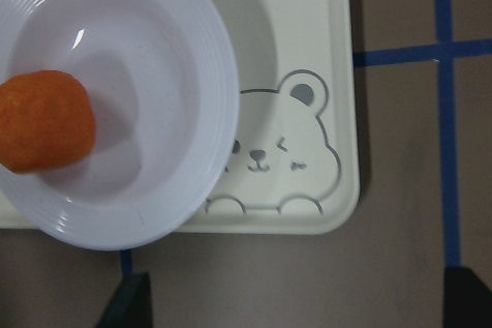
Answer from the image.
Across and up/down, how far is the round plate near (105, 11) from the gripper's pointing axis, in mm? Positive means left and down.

[129, -110]

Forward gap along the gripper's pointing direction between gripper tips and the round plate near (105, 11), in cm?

21.4

